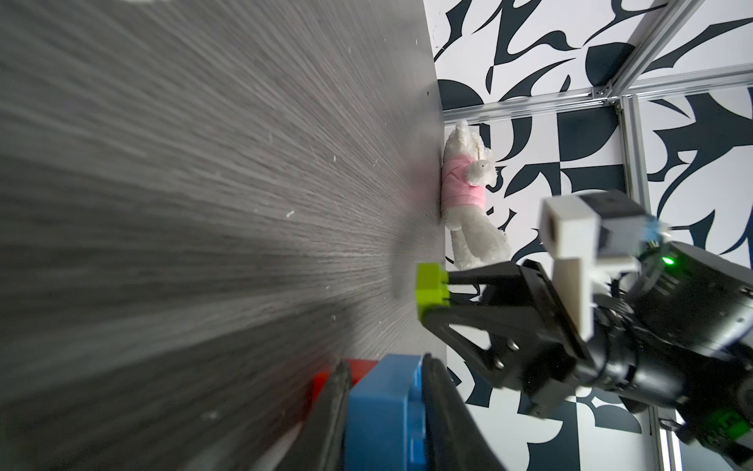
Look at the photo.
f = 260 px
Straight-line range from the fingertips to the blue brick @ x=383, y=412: 2 cm.
